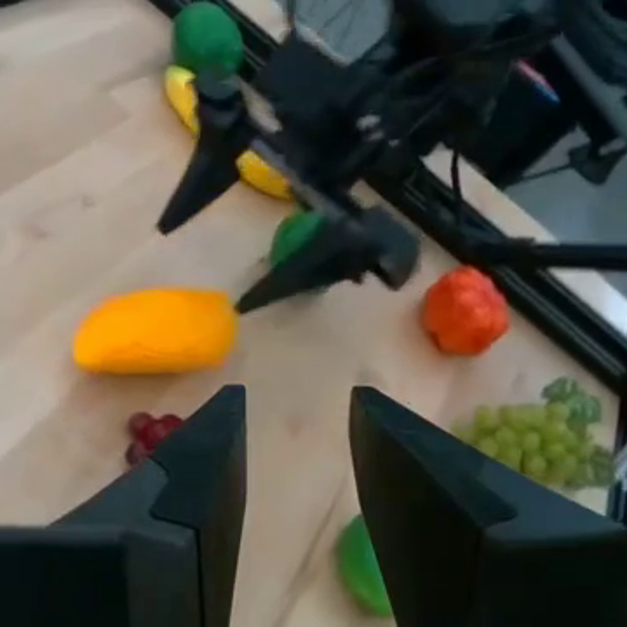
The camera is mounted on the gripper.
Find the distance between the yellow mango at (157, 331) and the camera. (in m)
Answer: 0.354 metres
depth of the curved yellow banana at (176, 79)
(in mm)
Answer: 524 millimetres
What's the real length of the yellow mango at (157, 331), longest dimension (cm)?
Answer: 10.4 centimetres
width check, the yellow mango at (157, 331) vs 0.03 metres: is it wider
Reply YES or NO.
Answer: YES
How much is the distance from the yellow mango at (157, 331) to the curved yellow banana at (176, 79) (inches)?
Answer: 11.3 inches
